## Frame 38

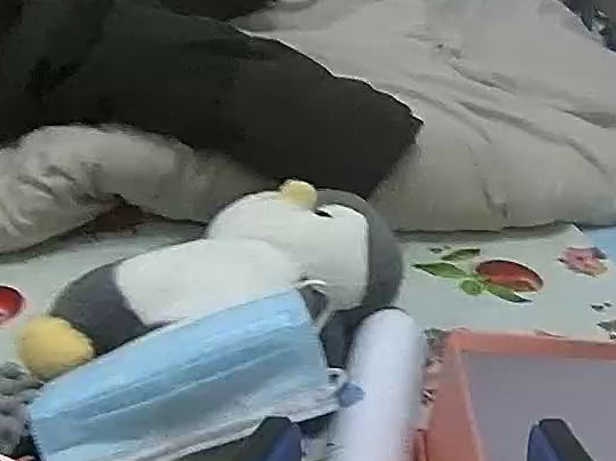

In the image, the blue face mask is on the left.
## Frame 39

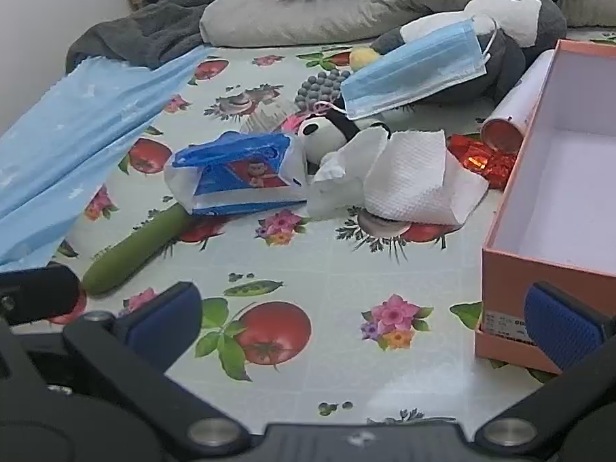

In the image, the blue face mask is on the right.
